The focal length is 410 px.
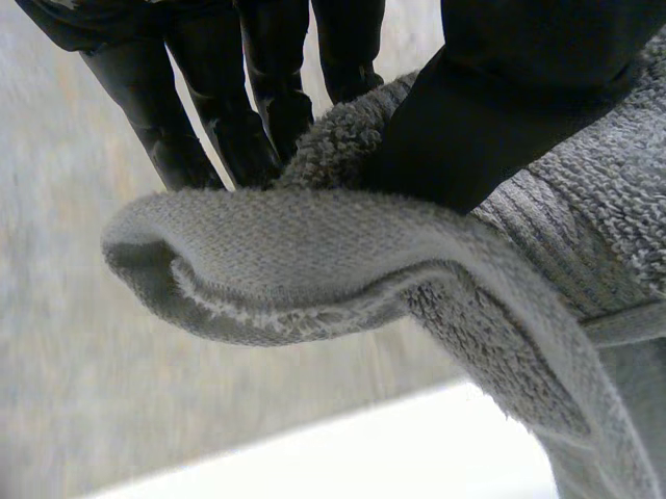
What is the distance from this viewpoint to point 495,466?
0.447 metres

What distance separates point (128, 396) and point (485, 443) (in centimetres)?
49.9

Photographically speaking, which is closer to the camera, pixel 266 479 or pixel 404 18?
pixel 266 479

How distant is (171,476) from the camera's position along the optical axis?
586 mm

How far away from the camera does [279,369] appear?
2.084 feet

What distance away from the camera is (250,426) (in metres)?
0.627

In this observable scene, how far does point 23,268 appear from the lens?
57.7cm

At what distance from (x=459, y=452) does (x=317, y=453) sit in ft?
0.618

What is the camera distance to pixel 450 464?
0.468 meters

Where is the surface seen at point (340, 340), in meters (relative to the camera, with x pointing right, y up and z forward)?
(0.011, -0.139, 0.651)

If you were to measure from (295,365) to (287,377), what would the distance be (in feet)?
0.073

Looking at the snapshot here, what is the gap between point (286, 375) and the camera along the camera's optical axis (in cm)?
63.7

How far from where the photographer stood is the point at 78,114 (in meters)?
0.590

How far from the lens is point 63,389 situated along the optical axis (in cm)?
58.5

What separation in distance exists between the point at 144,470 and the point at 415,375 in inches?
17.31

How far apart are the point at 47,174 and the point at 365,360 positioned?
55.1 centimetres

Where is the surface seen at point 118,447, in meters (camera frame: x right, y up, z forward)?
(-0.318, -0.287, 0.596)

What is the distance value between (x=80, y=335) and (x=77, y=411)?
11.0cm

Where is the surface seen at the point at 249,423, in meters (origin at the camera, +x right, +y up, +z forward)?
(-0.131, -0.263, 0.627)
